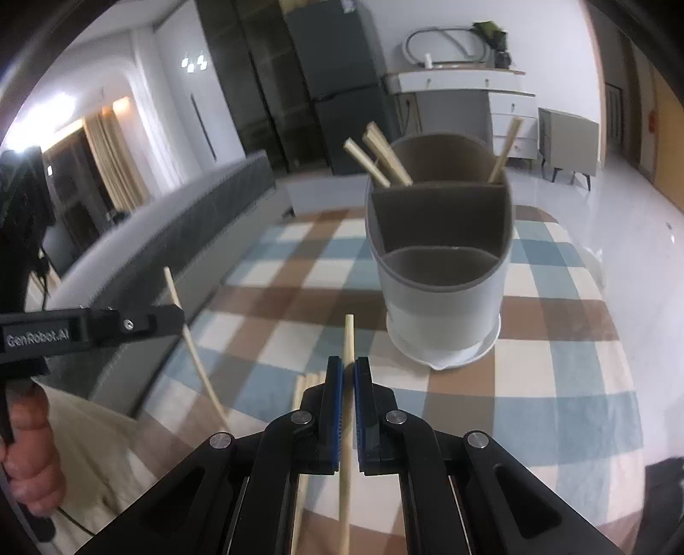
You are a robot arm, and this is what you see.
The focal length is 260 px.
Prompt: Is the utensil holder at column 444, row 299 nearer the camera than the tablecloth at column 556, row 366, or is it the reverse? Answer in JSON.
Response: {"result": "utensil holder"}

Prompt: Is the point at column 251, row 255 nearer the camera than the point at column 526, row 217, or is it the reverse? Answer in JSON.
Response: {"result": "point at column 526, row 217"}

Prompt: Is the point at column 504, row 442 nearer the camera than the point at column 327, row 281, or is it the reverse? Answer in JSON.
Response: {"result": "point at column 504, row 442"}

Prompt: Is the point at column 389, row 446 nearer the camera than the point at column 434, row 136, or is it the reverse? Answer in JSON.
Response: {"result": "point at column 389, row 446"}

